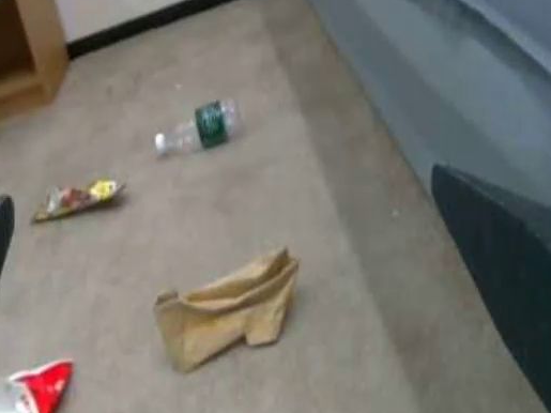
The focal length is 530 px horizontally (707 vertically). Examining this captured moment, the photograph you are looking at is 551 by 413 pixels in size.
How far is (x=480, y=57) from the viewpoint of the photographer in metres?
0.483

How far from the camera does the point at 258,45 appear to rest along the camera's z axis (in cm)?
141.9

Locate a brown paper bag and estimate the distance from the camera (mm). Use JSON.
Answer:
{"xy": [228, 309], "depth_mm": 674}

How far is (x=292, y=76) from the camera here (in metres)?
1.232

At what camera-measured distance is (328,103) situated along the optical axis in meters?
1.094

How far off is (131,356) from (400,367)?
1.099 feet

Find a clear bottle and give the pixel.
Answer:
(198,125)

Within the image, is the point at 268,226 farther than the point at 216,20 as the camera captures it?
No

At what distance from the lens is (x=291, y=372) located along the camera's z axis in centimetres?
63.6

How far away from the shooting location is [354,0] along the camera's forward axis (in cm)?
86.4

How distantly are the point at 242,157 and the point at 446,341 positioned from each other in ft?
1.615

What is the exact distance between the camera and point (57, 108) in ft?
4.753

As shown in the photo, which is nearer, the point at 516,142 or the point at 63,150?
the point at 516,142

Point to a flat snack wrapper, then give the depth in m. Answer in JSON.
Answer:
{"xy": [77, 199], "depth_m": 1.008}

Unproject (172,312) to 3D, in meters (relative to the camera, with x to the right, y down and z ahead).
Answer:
(-0.129, 0.099, 0.657)

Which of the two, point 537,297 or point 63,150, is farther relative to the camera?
point 63,150

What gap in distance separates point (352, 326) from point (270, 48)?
837 millimetres

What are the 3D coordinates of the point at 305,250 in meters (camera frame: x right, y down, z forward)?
(0.038, 0.046, 0.786)

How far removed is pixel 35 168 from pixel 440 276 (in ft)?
3.036

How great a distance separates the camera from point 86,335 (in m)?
0.747
